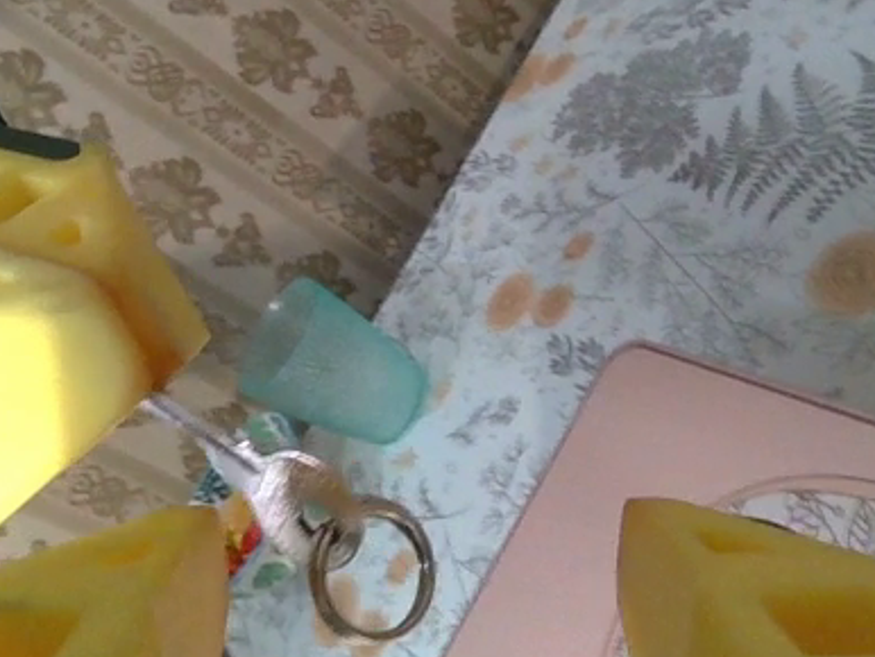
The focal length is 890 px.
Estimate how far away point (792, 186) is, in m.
0.41
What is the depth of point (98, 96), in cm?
64.0
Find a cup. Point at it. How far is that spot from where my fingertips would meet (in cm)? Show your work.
Where the fingertips would meet: at (423, 547), depth ≈ 9.3 cm
Cup: at (318, 363), depth ≈ 49.8 cm
Ahead = object depth − fingertip depth = 49.8 − 9.3 = 40.5 cm
Right of the fingertips ≈ -5.4 cm
Down from the fingertips ≈ 5.1 cm
Total distance = √(ahead² + right² + down²) = √(40.5² + (-5.4)² + 5.1²) = 41.2 cm
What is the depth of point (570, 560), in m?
0.28
